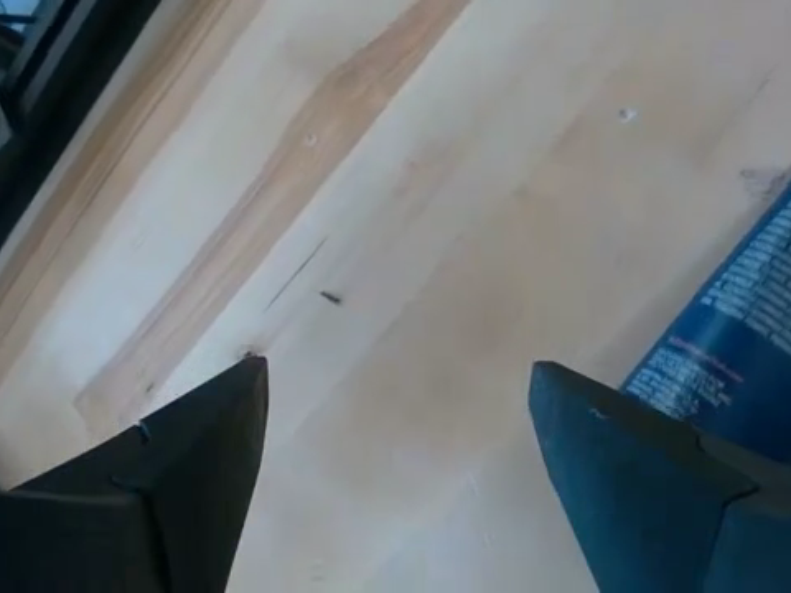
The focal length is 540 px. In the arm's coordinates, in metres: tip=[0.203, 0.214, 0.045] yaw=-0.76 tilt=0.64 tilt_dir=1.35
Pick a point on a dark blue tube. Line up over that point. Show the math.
Dark blue tube: pixel (757, 369)
Where the gripper would land: (439, 396)
Offset right in the image ≈ 0.067 m
Offset up in the image ≈ 0.004 m
Image right, in the arm's axes = (cos(yaw), sin(yaw)) = (cos(-0.76), sin(-0.76)) = (0.725, -0.689)
Image up, in the arm's axes = (-sin(yaw), cos(yaw)) = (0.689, 0.725)
Move = offset right × image right + offset up × image up = 0.067 × (0.725, -0.689) + 0.004 × (0.689, 0.725) = (0.051, -0.043) m
Goal = tip + move = (0.203, 0.214) + (0.051, -0.043) = (0.254, 0.171) m
Length of the move = √(0.051² + (-0.043)²) = 0.067 m
Lined up to begin with (within 0.02 m)? 0.067 ≥ 0.02, so no
